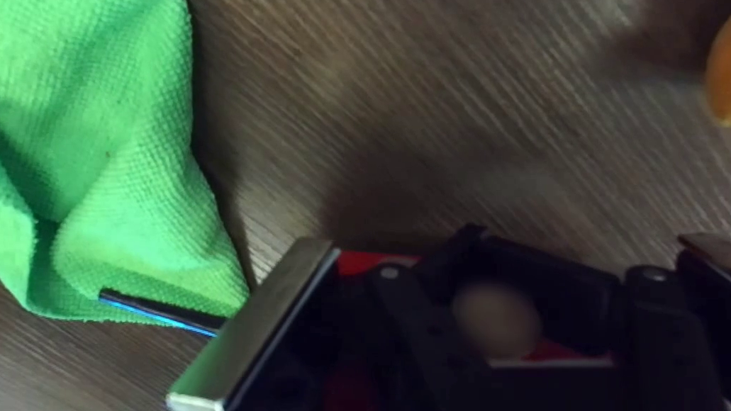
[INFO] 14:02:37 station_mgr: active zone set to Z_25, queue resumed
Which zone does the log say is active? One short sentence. The active zone is Z_25.
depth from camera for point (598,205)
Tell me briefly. Depth: 184 millimeters.
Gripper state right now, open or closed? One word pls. Open
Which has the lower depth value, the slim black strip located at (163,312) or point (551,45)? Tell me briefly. It's point (551,45).
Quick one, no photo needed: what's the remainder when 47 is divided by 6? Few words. The remainder is 5.
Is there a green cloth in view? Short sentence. Yes, there's a green cloth on the left.
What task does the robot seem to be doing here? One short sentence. It seems to be handling items on a wood-grain surface, though the exact task isn't clear.
